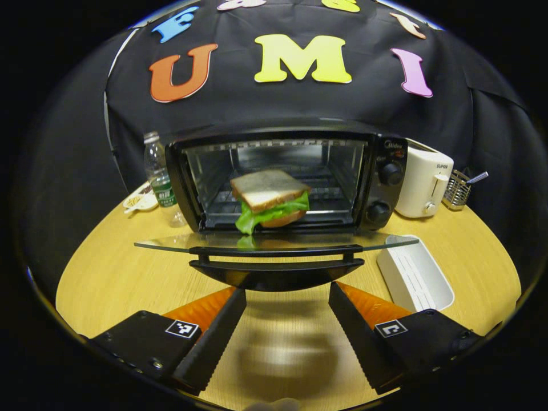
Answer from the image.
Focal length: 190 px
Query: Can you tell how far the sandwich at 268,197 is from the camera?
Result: 24.2 cm.
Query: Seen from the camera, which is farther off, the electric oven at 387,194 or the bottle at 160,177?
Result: The bottle.
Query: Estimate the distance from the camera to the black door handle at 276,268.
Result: 10.5 cm.
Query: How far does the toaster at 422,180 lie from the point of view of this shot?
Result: 24.0 cm.
